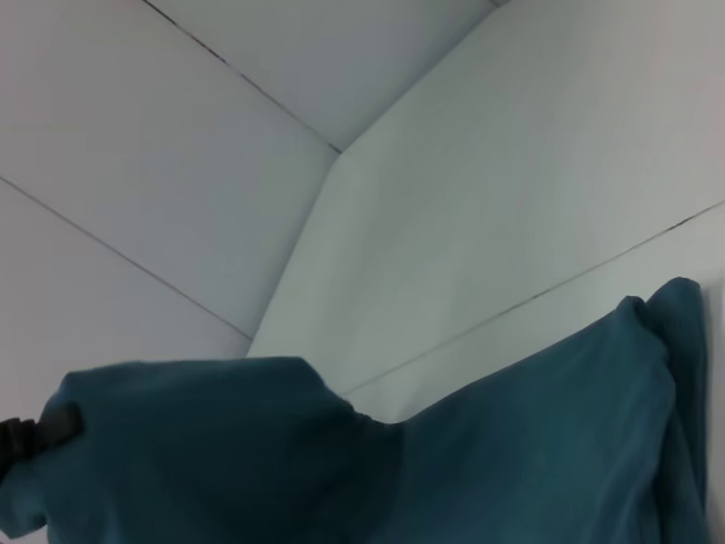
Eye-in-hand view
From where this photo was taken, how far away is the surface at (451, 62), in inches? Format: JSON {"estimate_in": 42.9}
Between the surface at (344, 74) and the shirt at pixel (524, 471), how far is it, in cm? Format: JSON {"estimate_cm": 86.7}
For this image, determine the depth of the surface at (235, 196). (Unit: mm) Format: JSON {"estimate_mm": 1178}
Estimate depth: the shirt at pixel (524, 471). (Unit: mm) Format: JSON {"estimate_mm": 440}
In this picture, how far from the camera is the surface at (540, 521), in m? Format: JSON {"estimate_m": 0.403}
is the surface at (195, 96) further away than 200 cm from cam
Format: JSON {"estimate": false}
